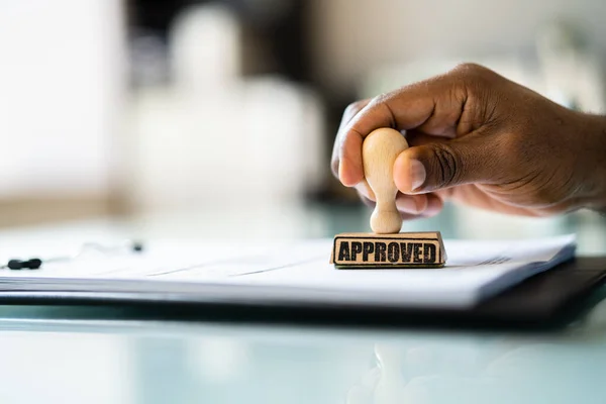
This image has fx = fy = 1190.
* **the wooden stamp base at x=388, y=250 span:** 55 mm.
* **camera range to the wooden stamp at x=386, y=217:** 603 mm.
* **the wooden stamp at x=386, y=217 grasp width:** 51 mm.
* **measured distance the wooden stamp base at x=388, y=250 to the wooden stamp at x=386, y=217:** 24 mm.
